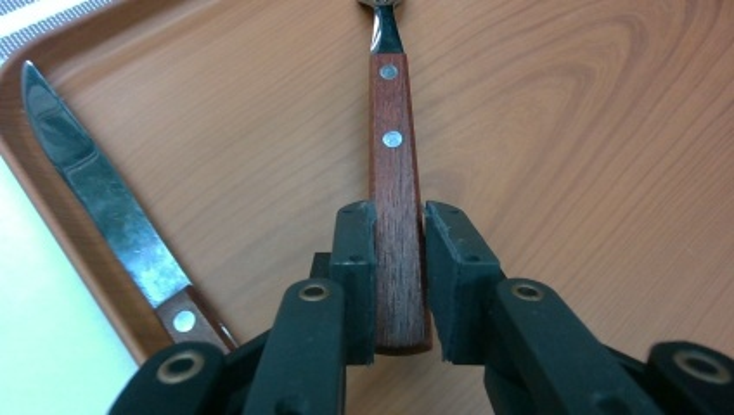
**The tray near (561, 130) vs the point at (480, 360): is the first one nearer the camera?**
No.

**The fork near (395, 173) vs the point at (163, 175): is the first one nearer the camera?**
Yes.

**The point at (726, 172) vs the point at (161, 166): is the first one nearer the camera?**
No.

